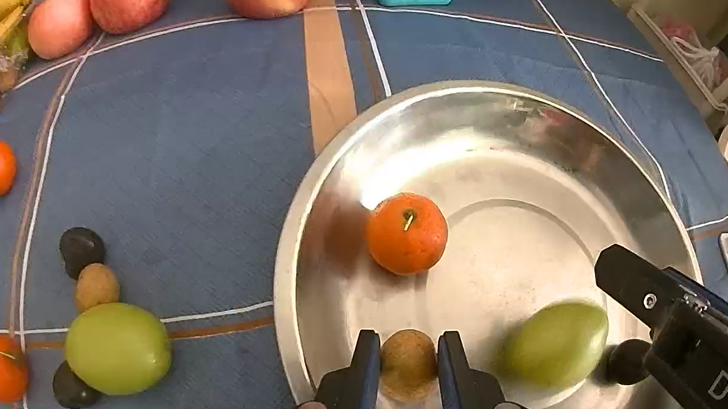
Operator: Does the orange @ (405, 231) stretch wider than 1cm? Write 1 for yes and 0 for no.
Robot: 1
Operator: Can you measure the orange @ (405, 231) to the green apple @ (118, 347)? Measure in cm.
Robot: 12.6cm
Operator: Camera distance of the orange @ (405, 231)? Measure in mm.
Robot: 149mm
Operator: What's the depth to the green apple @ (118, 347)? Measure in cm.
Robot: 10.5cm
